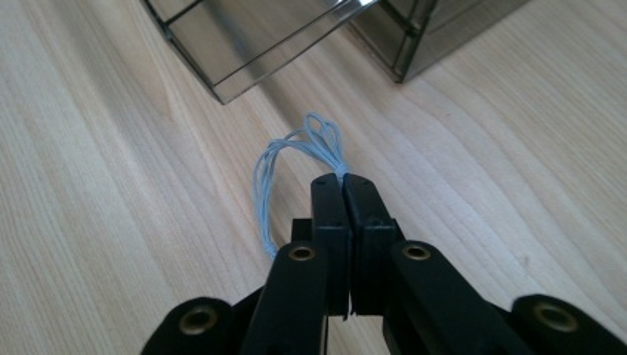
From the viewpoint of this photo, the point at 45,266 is 0.147 m away.
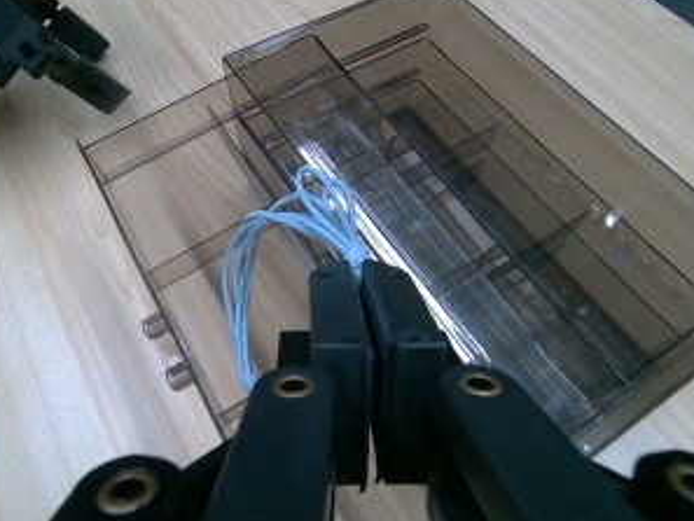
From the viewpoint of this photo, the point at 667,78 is 0.405 m away.
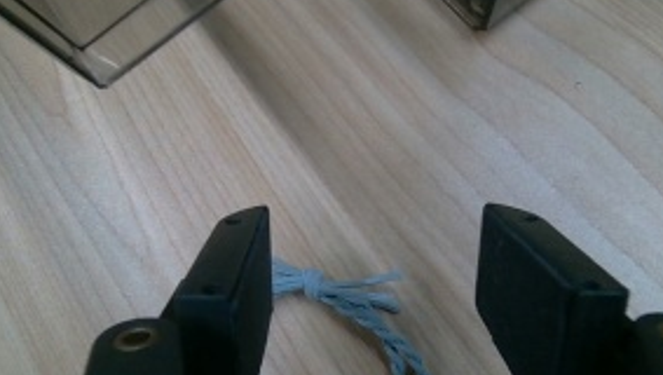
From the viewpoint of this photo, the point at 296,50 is 0.146 m away.
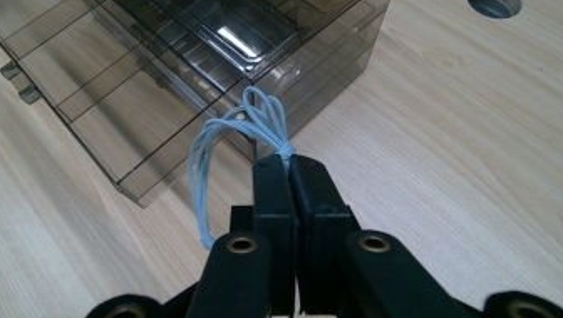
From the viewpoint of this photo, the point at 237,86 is 0.191 m away.
